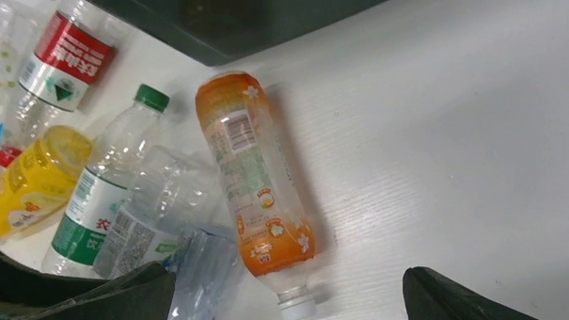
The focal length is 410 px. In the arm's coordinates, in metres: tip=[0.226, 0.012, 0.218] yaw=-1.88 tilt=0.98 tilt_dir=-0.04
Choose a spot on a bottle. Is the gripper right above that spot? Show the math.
Bottle: at (272, 223)
Going straight down, the gripper lands at: (383, 252)
Error right in the image ~ -0.079 m
Error up in the image ~ 0.023 m
Image right, in the arm's axes = (cos(yaw), sin(yaw)) = (cos(-1.88), sin(-1.88)) = (-0.304, -0.953)
Image up, in the arm's axes = (-sin(yaw), cos(yaw)) = (0.953, -0.304)
Move = error right * image right + error up * image up = -0.079 * (-0.304, -0.953) + 0.023 * (0.953, -0.304) = (0.046, 0.068) m
Goal = tip + move = (0.226, 0.012) + (0.046, 0.068) = (0.272, 0.080) m
Distance to move = sqrt(0.046**2 + 0.068**2) = 0.082 m
Lined up (within 0.02 m)? 0.082 >= 0.02, so no
